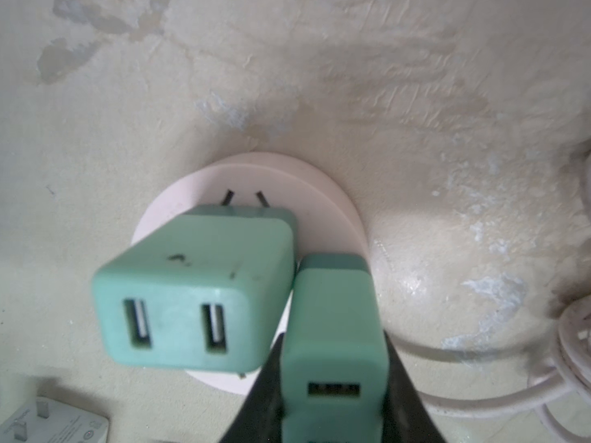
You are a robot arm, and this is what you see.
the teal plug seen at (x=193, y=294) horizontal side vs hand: left
